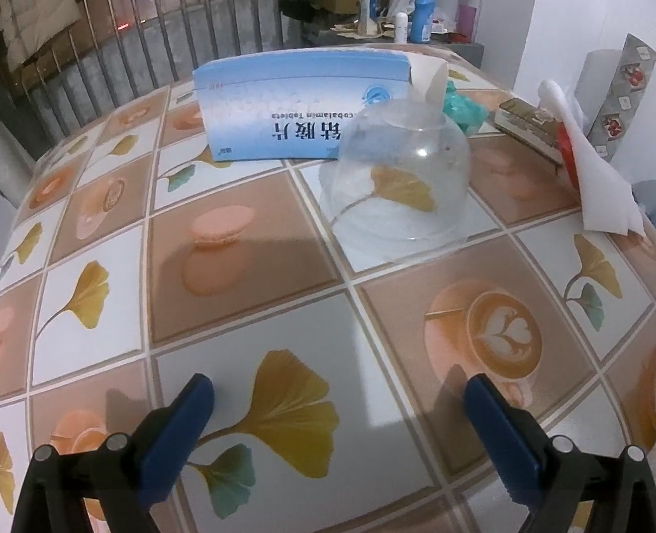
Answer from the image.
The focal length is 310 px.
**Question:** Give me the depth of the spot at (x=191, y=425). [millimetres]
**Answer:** Around 83 millimetres.

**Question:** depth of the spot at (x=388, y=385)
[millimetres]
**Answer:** Close to 109 millimetres.

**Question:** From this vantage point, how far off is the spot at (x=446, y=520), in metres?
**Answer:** 0.075 metres or so.

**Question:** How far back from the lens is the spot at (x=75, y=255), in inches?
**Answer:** The spot at (x=75, y=255) sits about 6.4 inches away.

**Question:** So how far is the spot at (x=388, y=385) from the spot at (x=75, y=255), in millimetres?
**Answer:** That's roughly 217 millimetres.

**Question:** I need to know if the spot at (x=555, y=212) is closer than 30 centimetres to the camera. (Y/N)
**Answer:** Y.

